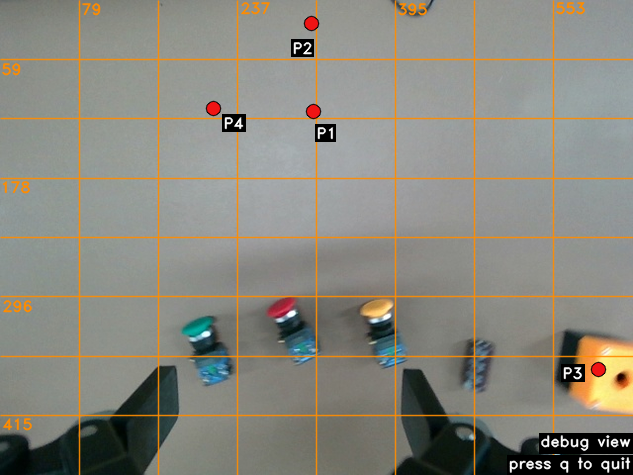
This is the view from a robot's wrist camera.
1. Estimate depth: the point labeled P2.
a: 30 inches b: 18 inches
b
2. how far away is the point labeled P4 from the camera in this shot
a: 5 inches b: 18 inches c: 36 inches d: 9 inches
b
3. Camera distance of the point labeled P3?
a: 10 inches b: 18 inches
b
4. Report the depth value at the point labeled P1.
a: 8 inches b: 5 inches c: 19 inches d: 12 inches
c
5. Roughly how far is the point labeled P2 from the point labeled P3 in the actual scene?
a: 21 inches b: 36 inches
a
